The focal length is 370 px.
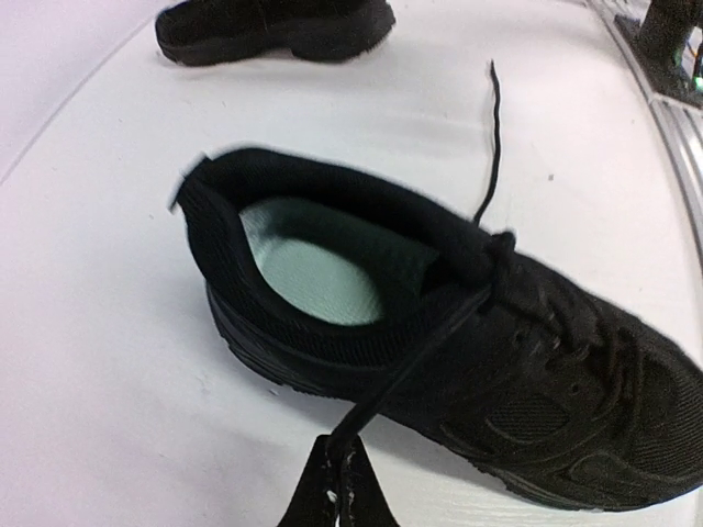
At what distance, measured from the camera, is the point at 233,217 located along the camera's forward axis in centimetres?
11.2

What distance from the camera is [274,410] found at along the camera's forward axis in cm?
18.3

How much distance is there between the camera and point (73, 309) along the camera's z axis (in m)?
0.23

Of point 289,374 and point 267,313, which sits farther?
point 289,374

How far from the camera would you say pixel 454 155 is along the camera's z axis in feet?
0.85

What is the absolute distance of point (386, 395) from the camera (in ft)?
0.33

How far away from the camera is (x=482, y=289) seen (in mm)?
99

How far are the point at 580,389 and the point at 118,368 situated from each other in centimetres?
24.4

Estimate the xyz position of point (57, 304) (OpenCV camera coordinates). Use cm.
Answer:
(-21.9, 3.7, 22.9)

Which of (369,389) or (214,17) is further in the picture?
(214,17)

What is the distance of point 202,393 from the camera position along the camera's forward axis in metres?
0.19

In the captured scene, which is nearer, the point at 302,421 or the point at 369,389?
the point at 369,389

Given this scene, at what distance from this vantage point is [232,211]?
11.3cm

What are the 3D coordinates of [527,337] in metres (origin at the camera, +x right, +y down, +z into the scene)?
(0.055, 0.024, 0.100)

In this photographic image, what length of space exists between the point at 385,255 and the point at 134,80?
1.359 ft

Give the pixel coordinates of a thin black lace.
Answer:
(423, 351)

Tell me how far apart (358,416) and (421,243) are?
0.201 ft

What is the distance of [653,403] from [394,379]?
0.349ft
